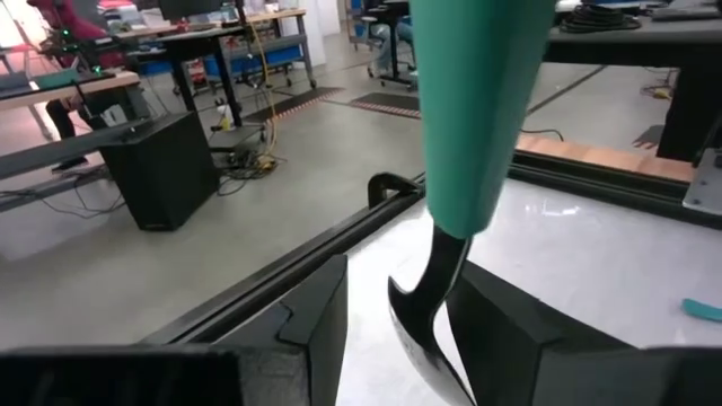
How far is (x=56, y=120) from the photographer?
237.6 centimetres

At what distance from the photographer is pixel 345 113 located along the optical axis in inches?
159.55

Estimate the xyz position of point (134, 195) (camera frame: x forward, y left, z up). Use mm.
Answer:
(2157, 1365, 63)

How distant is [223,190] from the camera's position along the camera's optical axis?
273.4 cm

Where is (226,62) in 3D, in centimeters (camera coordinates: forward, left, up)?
(321.1, 122.1, 127.0)

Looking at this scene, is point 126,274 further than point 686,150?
Yes

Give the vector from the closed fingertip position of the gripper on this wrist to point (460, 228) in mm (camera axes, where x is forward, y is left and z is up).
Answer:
(-35, -10, 15)

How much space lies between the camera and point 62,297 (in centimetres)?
181.1

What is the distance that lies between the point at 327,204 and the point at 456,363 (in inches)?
83.33

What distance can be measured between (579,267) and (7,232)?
3365mm

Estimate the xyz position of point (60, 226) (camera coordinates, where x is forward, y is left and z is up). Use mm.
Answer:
(2465, 2074, -136)

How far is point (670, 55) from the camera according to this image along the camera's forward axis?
69.9 cm

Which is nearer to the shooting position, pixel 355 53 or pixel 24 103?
pixel 24 103

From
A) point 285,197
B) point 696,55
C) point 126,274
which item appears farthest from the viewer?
point 285,197

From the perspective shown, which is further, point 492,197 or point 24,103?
point 24,103

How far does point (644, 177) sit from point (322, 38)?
226.42 inches

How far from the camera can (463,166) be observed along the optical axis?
2.44 inches

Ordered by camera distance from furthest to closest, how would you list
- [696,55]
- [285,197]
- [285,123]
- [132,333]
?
1. [285,123]
2. [285,197]
3. [132,333]
4. [696,55]

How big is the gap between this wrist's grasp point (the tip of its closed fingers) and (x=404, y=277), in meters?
0.288

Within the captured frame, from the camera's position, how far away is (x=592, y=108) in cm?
324.8

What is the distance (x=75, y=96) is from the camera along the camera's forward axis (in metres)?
2.271

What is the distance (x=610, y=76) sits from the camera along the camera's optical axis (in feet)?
13.285

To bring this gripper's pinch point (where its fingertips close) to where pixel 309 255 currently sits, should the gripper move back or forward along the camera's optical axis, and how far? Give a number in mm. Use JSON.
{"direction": "forward", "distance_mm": 310}

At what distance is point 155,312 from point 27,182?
1.799 m

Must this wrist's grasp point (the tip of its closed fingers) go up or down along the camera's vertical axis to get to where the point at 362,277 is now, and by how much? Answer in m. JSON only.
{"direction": "down", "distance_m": 0.059}

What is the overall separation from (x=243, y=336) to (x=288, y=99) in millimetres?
4999

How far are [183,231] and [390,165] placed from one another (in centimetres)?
151.5
